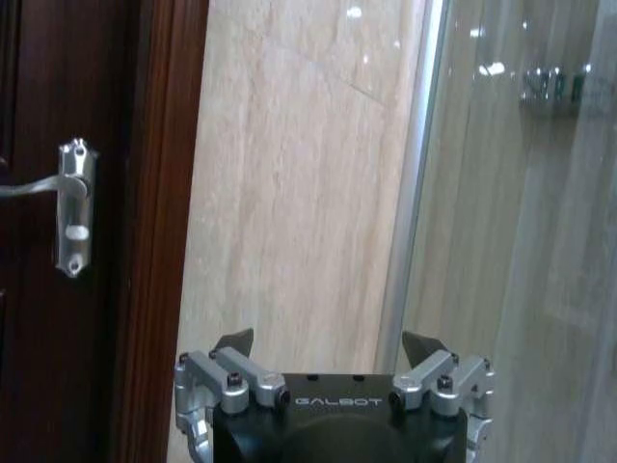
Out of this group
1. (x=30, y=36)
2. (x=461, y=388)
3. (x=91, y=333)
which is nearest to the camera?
(x=461, y=388)

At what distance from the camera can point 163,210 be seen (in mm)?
417

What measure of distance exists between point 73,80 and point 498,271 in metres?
0.746

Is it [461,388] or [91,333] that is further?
[91,333]

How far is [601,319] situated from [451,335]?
24.4 cm

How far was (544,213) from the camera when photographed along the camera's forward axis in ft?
1.854

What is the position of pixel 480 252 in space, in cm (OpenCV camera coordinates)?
(34.2, 2.3, 63.8)

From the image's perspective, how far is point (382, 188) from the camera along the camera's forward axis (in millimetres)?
710

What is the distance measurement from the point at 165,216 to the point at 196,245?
0.195ft

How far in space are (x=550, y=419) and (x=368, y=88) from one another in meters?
0.560

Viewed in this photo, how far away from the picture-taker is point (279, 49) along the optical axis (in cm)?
50.8

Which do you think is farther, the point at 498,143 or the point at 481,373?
the point at 498,143

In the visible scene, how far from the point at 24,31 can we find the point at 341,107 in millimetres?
470

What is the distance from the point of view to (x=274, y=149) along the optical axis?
525 millimetres

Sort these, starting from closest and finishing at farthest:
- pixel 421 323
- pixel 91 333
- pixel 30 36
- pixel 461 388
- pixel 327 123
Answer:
pixel 461 388, pixel 30 36, pixel 91 333, pixel 327 123, pixel 421 323

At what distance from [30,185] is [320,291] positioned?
0.456 m

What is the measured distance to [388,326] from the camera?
0.751 meters

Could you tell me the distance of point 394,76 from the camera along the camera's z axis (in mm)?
695

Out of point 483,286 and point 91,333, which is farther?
point 483,286

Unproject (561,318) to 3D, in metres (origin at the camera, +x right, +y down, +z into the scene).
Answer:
(0.426, 0.105, 0.535)

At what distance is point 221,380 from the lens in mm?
127

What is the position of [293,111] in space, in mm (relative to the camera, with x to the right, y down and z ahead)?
(-34, -162, 539)

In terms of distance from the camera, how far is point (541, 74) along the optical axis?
0.589 meters
